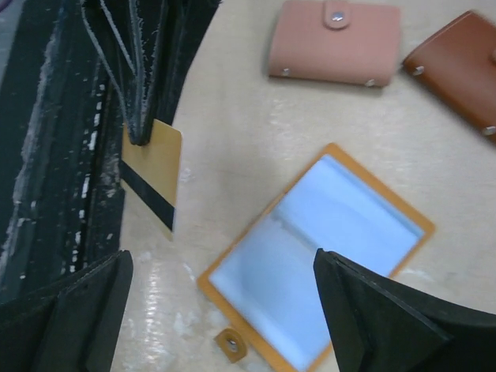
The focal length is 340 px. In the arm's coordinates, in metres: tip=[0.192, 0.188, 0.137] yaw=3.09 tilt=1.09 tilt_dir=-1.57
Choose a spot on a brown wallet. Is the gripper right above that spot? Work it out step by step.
Brown wallet: pixel (476, 64)
Going straight down, the gripper lands at: (239, 288)
Gap right in the picture ≈ 0.199 m
Gap up in the picture ≈ 0.168 m
Picture right, in the arm's axes = (cos(yaw), sin(yaw)) = (cos(3.09), sin(3.09)) = (-0.999, 0.052)
Picture up, in the arm's axes = (-sin(yaw), cos(yaw)) = (-0.052, -0.999)
Move = gap right × picture right + gap up × picture up = 0.199 × (-0.999, 0.052) + 0.168 × (-0.052, -0.999) = (-0.208, -0.157) m
New position = tip + move = (0.192, 0.188) + (-0.208, -0.157) = (-0.016, 0.031) m
Distance to move = √((-0.208)² + (-0.157)²) = 0.261 m
Lined up (within 0.02 m)? 0.261 ≥ 0.02, so no
